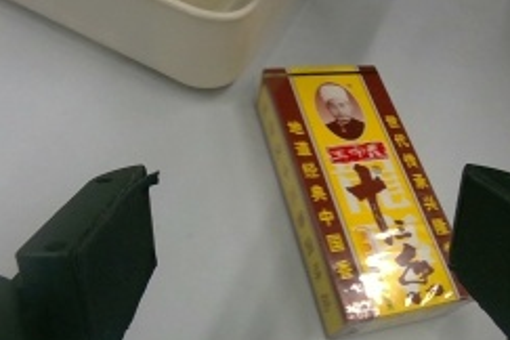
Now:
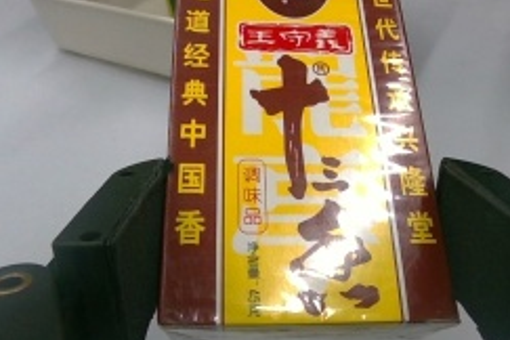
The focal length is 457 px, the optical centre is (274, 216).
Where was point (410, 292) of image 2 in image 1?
moved
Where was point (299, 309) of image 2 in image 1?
moved
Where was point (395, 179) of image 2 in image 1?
moved
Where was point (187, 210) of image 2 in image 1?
moved
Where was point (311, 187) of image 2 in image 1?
moved
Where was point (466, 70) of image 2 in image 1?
[411, 59]
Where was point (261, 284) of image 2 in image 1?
moved
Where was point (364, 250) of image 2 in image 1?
moved
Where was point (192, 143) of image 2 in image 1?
moved
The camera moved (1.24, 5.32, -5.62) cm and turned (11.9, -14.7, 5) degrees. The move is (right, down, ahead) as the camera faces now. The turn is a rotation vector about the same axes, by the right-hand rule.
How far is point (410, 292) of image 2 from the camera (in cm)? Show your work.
Same point in image 1: it moved, so can't triangulate
Estimated depth ≈ 8.4 cm
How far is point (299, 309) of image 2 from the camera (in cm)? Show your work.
Same point in image 1: it moved, so can't triangulate
Estimated depth ≈ 8.1 cm
